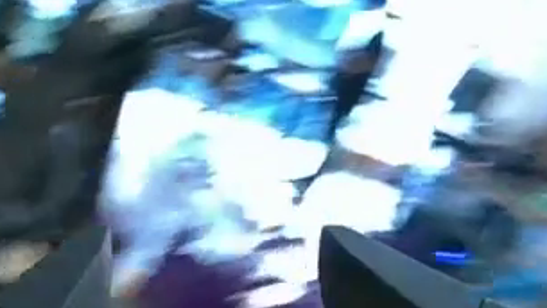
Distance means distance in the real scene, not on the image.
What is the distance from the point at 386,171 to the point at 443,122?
0.45 meters

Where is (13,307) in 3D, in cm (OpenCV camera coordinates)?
(-3.2, 1.9, 6.8)

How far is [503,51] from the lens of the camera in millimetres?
3595

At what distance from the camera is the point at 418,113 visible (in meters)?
3.58

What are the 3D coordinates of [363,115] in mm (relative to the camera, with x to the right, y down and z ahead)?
(496, -223, 3502)

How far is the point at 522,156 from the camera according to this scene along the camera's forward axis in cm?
362.4

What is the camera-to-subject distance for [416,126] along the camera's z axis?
359.7cm

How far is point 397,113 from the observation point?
139.81 inches

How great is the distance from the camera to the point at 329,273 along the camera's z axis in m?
0.10

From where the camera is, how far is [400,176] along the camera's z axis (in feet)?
11.85

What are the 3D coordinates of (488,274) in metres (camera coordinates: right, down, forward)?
(1.203, 0.692, 3.577)

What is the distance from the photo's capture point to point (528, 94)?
3.61m

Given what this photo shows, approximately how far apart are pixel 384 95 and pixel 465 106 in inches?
19.15

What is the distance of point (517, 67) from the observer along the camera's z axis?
3603mm
